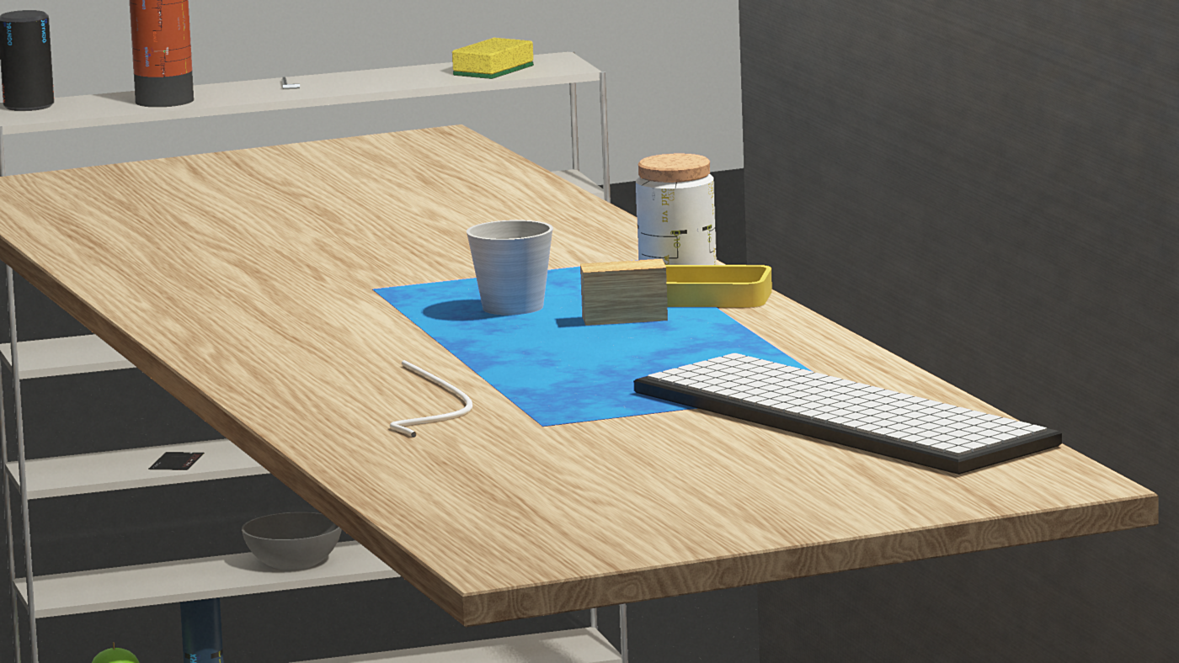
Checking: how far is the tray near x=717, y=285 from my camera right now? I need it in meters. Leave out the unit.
5.29

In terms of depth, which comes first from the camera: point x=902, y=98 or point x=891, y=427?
point x=891, y=427

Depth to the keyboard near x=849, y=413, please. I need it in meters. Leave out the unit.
4.82

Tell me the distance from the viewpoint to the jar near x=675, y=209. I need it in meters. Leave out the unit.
5.38

